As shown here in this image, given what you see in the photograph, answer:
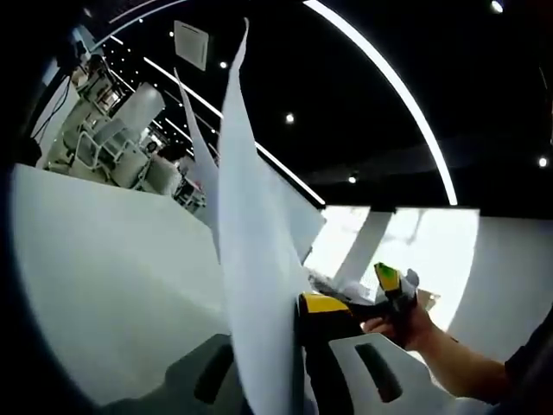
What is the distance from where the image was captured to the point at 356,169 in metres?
3.25

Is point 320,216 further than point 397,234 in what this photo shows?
No

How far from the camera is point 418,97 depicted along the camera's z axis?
1.36 metres

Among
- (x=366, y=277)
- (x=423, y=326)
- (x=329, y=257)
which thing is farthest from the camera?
(x=329, y=257)

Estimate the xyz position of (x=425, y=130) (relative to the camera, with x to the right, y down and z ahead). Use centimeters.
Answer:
(135.0, -79.8, 137.4)

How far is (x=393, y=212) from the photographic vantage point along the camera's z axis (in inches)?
125.35

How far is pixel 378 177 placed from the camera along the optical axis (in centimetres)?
305.5

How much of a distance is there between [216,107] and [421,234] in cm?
501.8

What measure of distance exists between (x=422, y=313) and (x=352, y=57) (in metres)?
2.35

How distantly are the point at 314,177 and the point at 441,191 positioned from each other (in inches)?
116.66

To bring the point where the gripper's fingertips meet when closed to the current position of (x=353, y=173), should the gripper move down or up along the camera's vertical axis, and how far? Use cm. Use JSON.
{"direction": "up", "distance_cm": 73.4}

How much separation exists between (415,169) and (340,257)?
2.19 metres

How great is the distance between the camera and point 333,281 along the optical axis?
2922mm

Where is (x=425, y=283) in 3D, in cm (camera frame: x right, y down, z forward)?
(178.5, 100.9, 183.3)

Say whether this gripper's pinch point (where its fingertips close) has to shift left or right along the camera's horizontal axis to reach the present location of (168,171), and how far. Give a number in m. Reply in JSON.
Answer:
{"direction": "left", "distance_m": 1.299}

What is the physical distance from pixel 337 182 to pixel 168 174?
3474 mm

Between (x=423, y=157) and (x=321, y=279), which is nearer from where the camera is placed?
(x=423, y=157)

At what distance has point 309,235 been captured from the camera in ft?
5.50

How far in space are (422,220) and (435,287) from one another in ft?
4.00

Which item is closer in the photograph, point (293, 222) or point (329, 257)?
point (293, 222)

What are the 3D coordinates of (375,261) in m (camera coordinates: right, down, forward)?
(1.396, 0.903, 2.793)

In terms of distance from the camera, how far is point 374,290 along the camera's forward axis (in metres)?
2.41

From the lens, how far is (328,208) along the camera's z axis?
5.11 meters

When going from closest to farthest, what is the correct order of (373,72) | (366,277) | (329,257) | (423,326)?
(423,326), (373,72), (366,277), (329,257)

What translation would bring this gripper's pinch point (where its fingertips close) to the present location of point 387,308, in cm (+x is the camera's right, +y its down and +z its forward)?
(16.3, 12.0, 12.3)

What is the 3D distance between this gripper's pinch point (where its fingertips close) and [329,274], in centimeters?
356.0

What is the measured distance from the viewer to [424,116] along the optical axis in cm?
125.6
